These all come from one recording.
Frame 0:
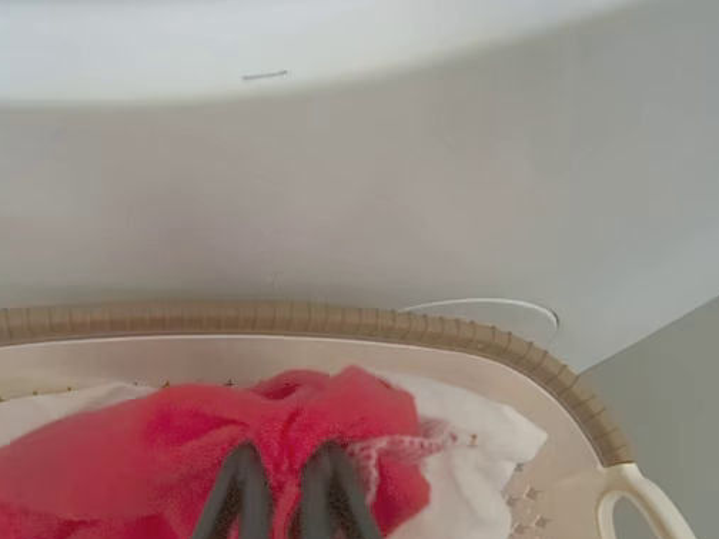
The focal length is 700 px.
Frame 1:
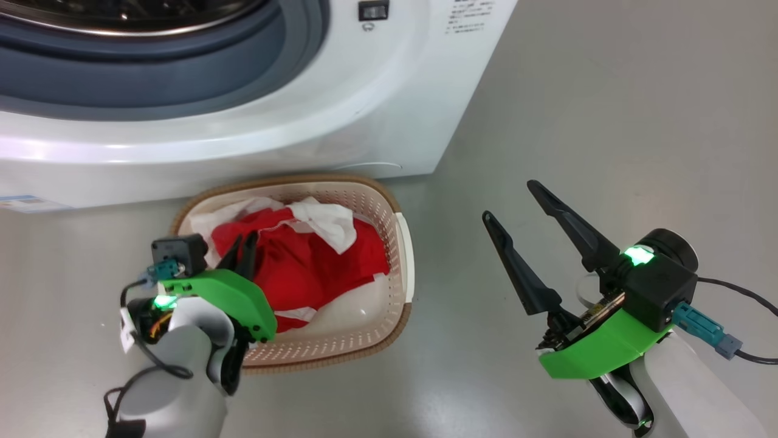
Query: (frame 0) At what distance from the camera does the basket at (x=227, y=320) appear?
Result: 0.240 metres
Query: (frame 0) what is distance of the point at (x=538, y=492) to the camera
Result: 0.263 metres
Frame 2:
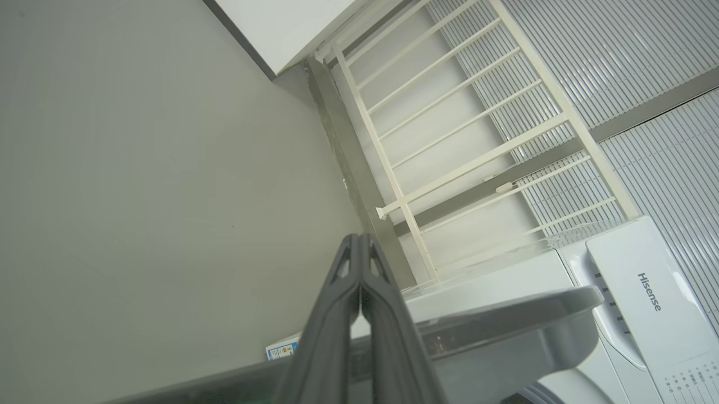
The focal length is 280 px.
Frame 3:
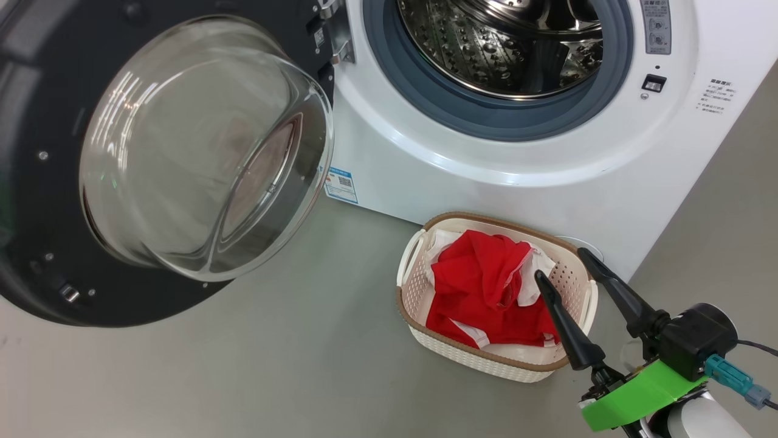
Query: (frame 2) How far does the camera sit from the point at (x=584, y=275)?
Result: 0.387 metres
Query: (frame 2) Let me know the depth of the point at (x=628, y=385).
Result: 0.363 metres
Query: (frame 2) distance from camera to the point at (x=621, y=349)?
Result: 0.371 metres
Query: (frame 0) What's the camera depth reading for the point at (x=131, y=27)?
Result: 0.157 metres
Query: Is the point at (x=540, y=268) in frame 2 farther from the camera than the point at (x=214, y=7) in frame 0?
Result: yes
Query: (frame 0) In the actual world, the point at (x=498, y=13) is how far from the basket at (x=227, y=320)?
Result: 0.132 metres
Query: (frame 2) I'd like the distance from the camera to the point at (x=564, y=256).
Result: 0.396 metres
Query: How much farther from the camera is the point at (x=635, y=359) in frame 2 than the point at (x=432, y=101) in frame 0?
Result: 0.192 metres
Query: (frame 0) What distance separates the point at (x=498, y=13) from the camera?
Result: 0.159 metres
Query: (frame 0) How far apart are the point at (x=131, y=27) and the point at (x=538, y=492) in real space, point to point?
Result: 0.210 metres
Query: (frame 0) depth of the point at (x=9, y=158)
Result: 0.167 metres
